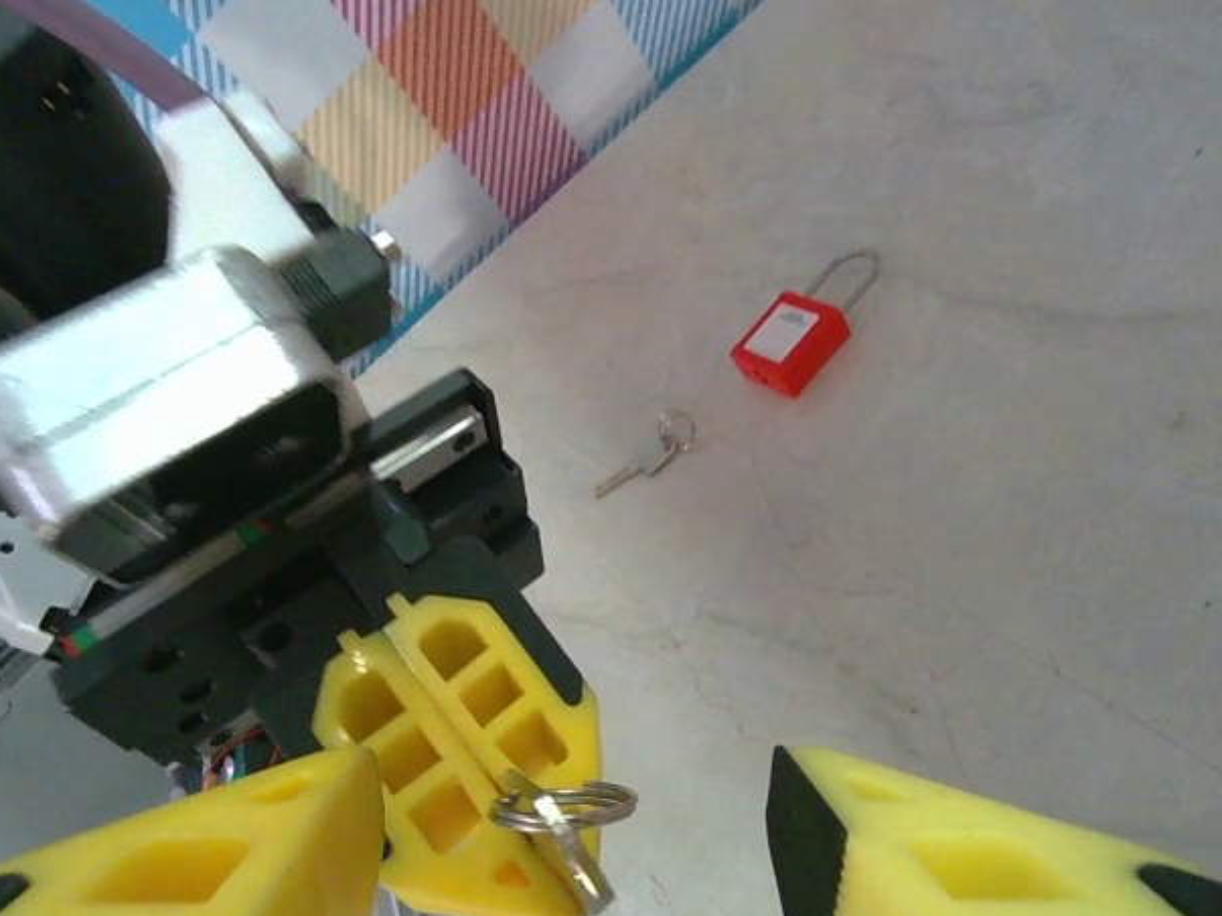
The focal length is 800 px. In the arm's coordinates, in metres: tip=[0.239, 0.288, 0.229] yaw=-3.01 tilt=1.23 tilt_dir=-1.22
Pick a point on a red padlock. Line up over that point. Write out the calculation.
Red padlock: pixel (797, 337)
Spot straight below the gripper: below the picture
Gap right in the picture ≈ 0.014 m
Gap up in the picture ≈ 0.274 m
Picture right, in the arm's axes = (cos(yaw), sin(yaw)) = (cos(-3.01), sin(-3.01)) = (-0.991, -0.131)
Picture up, in the arm's axes = (-sin(yaw), cos(yaw)) = (0.131, -0.991)
Move = gap right · picture right + gap up · picture up = 0.014 · (-0.991, -0.131) + 0.274 · (0.131, -0.991) = (0.022, -0.273) m
New position = tip + move = (0.239, 0.288) + (0.022, -0.273) = (0.261, 0.015) m
Distance to move = √(0.022² + (-0.273)²) = 0.274 m
Lined up before the move (within 0.02 m)? 0.274 ≥ 0.02, so no
